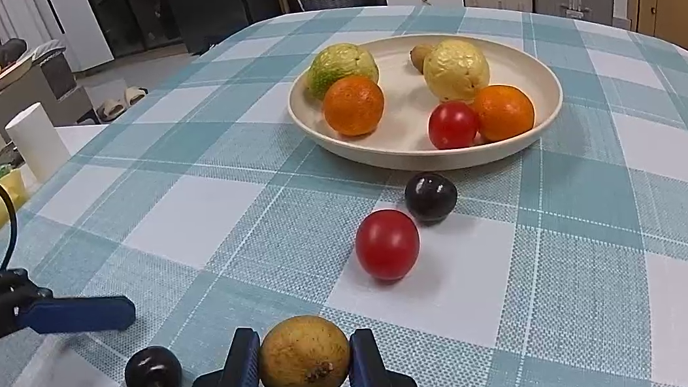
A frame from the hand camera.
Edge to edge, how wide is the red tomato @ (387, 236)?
2.7 centimetres
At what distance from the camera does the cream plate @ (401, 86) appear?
29.5 centimetres
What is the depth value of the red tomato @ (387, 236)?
16.3 centimetres
